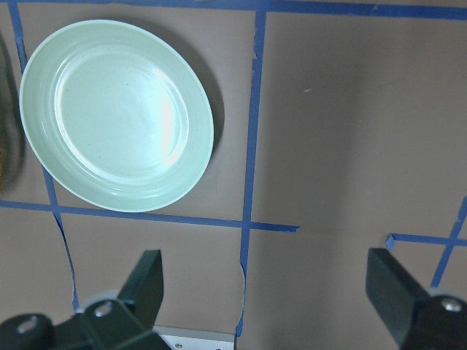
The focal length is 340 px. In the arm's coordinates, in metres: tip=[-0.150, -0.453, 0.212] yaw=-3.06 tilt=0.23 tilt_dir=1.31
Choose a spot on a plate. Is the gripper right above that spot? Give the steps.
Plate: pixel (117, 116)
Where the gripper would land: (269, 127)
Error right in the image ≈ -0.158 m
Error up in the image ≈ 0.013 m
Image right, in the arm's axes = (cos(yaw), sin(yaw)) = (cos(-3.06), sin(-3.06)) = (-0.997, -0.082)
Image up, in the arm's axes = (-sin(yaw), cos(yaw)) = (0.082, -0.997)
Move = error right · image right + error up · image up = -0.158 · (-0.997, -0.082) + 0.013 · (0.082, -0.997) = (0.159, 0.000) m
Goal = tip + move = (-0.150, -0.453) + (0.159, 0.000) = (0.009, -0.453) m
Length of the move = √(0.159² + 0.000²) = 0.159 m
Lined up (within 0.02 m)? 0.159 ≥ 0.02, so no
